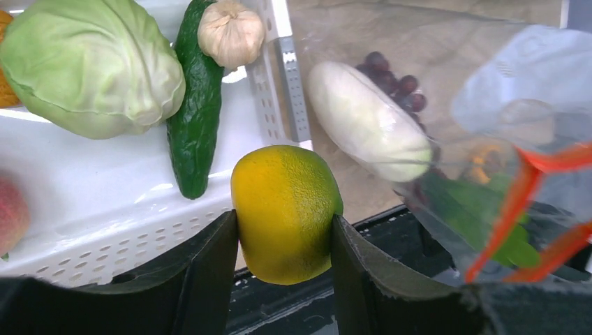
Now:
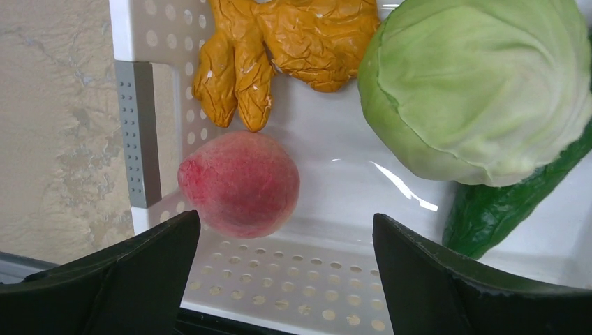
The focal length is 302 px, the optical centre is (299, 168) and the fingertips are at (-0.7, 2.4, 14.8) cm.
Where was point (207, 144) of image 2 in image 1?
out of view
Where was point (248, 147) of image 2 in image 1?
out of view
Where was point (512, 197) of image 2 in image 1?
[191, 134]
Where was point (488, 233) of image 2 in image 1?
[193, 164]
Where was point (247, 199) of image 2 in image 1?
out of view
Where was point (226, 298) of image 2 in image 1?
out of view
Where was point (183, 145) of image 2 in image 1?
out of view
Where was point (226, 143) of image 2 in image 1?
out of view
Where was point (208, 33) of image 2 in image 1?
out of view
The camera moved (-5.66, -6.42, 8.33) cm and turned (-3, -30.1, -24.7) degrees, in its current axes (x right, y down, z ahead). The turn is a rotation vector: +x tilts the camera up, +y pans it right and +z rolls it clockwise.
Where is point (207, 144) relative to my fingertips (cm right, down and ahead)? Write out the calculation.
Match in image 1: out of view, so can't triangulate
Depth ≈ 18.2 cm
Right of the camera = (x − centre x) × depth ÷ focal length = (207 − 299) × 18.2 ÷ 302 = -5.5 cm
Down from the camera = (y − centre y) × depth ÷ focal length = (144 − 168) × 18.2 ÷ 302 = -1.4 cm
From the fingertips = (right, down, depth) − fingertips = (-5.5, -1.4, 18.2) − (-0.7, 2.4, 14.8) = (-4.8, -3.8, 3.4) cm
Would the fingertips close on that exact spot? no
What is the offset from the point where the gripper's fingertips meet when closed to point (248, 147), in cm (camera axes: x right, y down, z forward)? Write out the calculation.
Match in image 1: out of view, so can't triangulate
Depth ≈ 17.7 cm
Right of the camera = (x − centre x) × depth ÷ focal length = (248 − 299) × 17.7 ÷ 302 = -3.0 cm
Down from the camera = (y − centre y) × depth ÷ focal length = (147 − 168) × 17.7 ÷ 302 = -1.2 cm
From the fingertips = (right, down, depth) − fingertips = (-3.0, -1.2, 17.7) − (-0.7, 2.4, 14.8) = (-2.3, -3.6, 2.9) cm
Would the fingertips close on that exact spot? no
